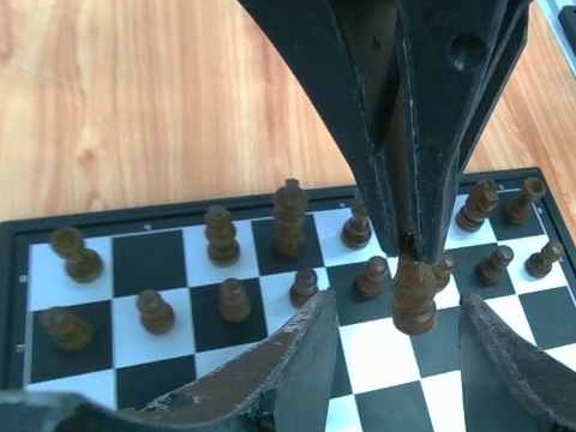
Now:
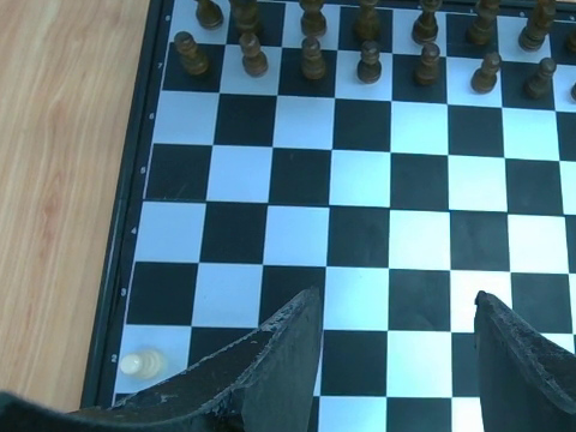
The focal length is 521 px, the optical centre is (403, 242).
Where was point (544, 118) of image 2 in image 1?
[507, 305]
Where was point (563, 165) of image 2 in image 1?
hidden
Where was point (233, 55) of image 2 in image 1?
[125, 313]
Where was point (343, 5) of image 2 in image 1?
[253, 219]
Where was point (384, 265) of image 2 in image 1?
out of view
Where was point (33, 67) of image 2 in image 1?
out of view
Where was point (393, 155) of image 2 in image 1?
[356, 397]
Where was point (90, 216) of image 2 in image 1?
out of view
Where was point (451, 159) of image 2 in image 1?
[425, 382]
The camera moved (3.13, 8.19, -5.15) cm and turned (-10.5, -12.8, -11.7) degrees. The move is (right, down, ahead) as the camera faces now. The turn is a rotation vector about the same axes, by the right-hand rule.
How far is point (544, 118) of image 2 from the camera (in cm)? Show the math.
Same point in image 1: (507, 305)
Lens distortion: small
Without the rotation = (507, 305) rotated by (10.5, 12.8, 11.7) degrees = (627, 244)
Parallax in y = 244 − 118 = 126 px
Pixels from centre = 244 − 242 = 2 px
Depth = (focal length × move down − pixels from centre × move ahead) ÷ parallax = (521 × 8.19 − 2 × (-5.15)) ÷ 126 = (4266.99 − (-10.3)) ÷ 126 = 4277.29 ÷ 126 = 33.9 cm
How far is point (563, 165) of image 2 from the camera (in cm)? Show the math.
Same point in image 1: hidden, so can't triangulate
Estimated depth ≈ 32.7 cm
